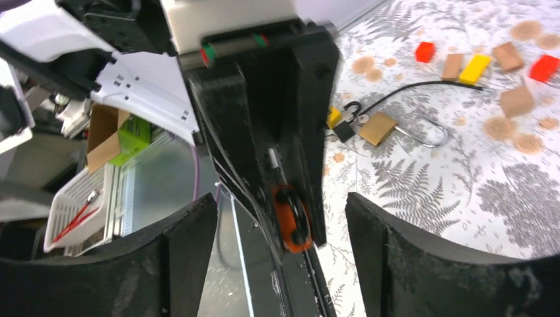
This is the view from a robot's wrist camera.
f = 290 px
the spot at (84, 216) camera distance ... 1.06 m.
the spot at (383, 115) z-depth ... 0.51 m.
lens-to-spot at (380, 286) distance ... 0.10 m.
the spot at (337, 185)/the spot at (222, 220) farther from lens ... The spot at (222, 220).
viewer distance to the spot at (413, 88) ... 0.52 m.
